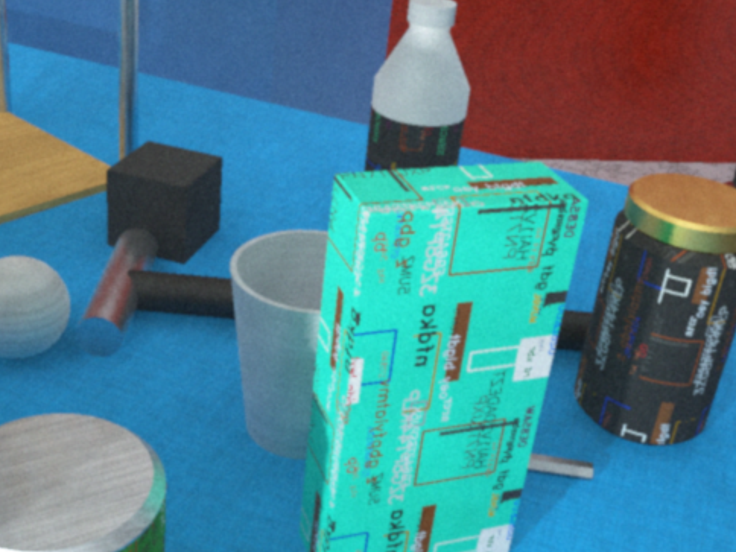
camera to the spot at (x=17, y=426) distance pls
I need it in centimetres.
34.4 centimeters
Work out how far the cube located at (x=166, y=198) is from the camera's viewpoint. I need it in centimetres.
65.3 centimeters
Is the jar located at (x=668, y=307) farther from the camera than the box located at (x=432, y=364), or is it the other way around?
the jar
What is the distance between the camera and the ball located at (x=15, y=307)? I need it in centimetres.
52.9 centimeters
